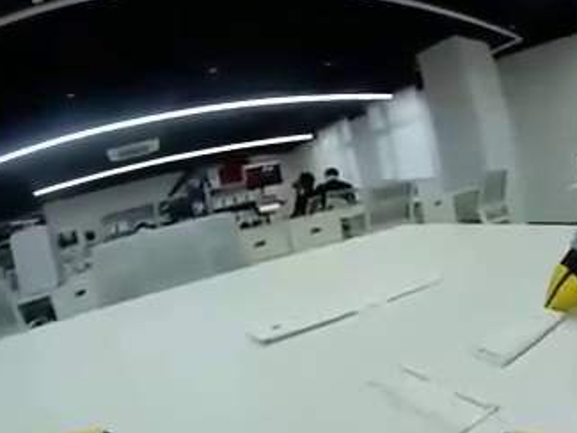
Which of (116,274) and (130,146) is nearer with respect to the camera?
(116,274)

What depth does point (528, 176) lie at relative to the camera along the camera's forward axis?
162.75 inches

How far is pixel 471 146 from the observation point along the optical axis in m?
3.941

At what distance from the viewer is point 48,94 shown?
317.7cm

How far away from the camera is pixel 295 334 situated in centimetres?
42.3

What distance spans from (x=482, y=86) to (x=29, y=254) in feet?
15.823

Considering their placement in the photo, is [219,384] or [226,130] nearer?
[219,384]

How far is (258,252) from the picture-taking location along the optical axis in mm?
2758

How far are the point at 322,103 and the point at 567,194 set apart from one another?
356.9 cm

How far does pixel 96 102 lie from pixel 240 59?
5.467 feet

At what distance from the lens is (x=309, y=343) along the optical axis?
0.388 metres

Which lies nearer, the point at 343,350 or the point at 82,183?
the point at 343,350

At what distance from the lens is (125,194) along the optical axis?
4.773 meters

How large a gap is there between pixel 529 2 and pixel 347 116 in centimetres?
329.4

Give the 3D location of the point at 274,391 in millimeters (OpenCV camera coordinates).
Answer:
(-13, 146, 291)

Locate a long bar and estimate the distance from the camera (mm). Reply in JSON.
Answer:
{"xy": [306, 323], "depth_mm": 449}

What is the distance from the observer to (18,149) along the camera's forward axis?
364.4 centimetres

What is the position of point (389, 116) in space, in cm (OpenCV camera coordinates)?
(149.7, -155.7, 539.6)

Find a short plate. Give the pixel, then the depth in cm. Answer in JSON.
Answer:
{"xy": [439, 400], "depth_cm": 21.8}
